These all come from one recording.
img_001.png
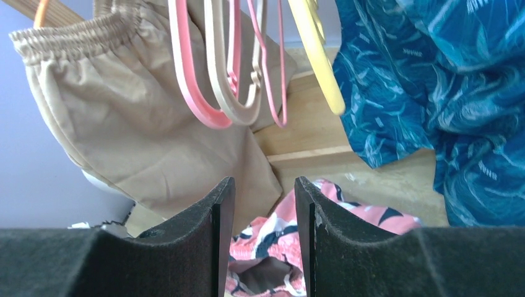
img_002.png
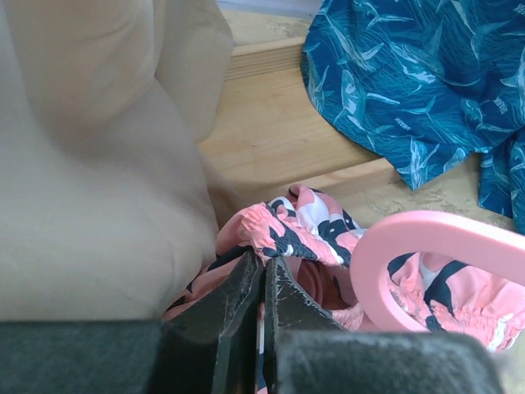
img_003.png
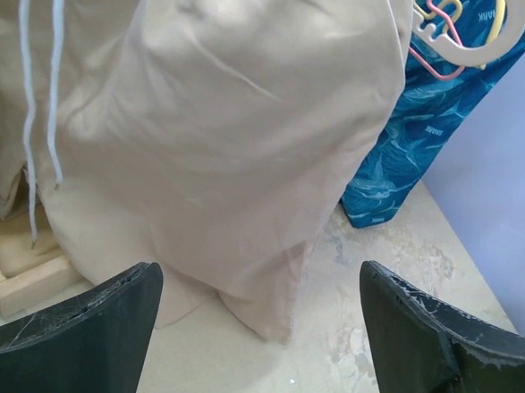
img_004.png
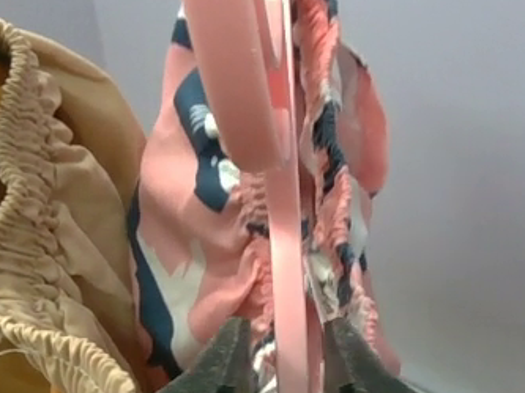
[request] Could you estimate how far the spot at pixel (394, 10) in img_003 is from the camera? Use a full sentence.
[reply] The z-distance from the camera to the spot at pixel (394, 10) in img_003 is 19.6 cm.
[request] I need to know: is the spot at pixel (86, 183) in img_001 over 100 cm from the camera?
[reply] nope
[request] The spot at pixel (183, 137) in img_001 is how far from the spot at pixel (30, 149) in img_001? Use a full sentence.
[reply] The spot at pixel (30, 149) in img_001 and the spot at pixel (183, 137) in img_001 are 46.6 cm apart.
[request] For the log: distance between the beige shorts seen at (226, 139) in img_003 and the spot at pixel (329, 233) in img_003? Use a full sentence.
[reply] The spot at pixel (329, 233) in img_003 lies at a distance from the beige shorts seen at (226, 139) in img_003 of about 46.3 cm.
